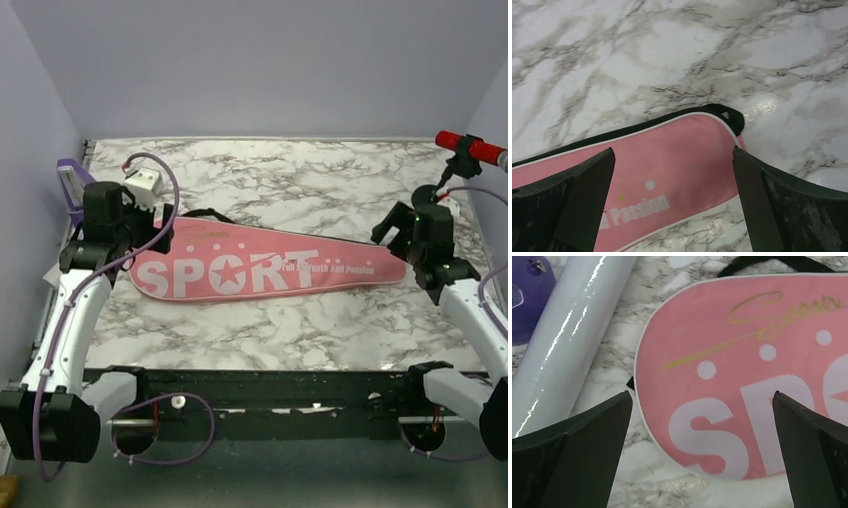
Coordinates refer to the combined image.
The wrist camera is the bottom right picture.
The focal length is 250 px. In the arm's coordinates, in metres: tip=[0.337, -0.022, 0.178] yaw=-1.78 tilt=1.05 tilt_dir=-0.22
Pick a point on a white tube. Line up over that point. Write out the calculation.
White tube: at (578, 321)
Where the gripper would land: (706, 404)
Offset right in the image ≈ -0.136 m
Offset up in the image ≈ 0.089 m
Image right, in the arm's axes = (cos(yaw), sin(yaw)) = (cos(-1.78), sin(-1.78)) = (-0.208, -0.978)
Image up, in the arm's axes = (-sin(yaw), cos(yaw)) = (0.978, -0.208)
Move = offset right × image right + offset up × image up = -0.136 × (-0.208, -0.978) + 0.089 × (0.978, -0.208) = (0.115, 0.114) m
New position = tip + move = (0.337, -0.022) + (0.115, 0.114) = (0.452, 0.092) m
Distance to move = √(0.115² + 0.114²) = 0.162 m
Already lined up (within 0.02 m)? 0.162 ≥ 0.02, so no
